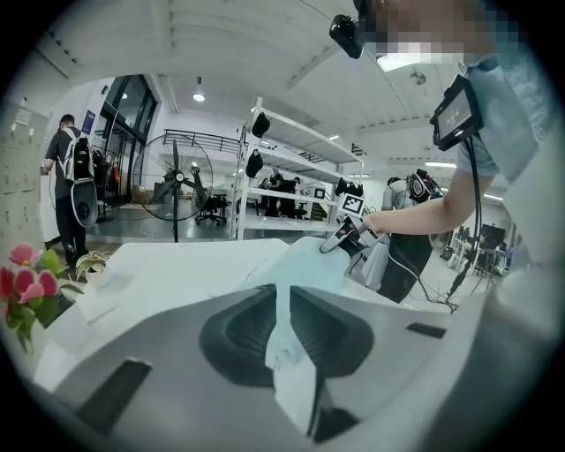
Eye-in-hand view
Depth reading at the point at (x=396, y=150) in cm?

Approximately 272 centimetres.

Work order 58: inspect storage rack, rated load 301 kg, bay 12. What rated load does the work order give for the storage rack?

301 kg

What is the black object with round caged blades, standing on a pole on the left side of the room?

Fan

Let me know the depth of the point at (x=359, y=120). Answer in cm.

Approximately 218 centimetres.

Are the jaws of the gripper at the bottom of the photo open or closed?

The jaws are nearly closed, with only a narrow gap between them.

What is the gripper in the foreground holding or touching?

It appears to be pinching a piece of thin, pale blue-white material.

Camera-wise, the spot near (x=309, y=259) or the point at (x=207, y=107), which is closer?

The spot near (x=309, y=259).

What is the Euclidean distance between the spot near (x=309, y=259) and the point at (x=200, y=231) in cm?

Approximately 214 centimetres.

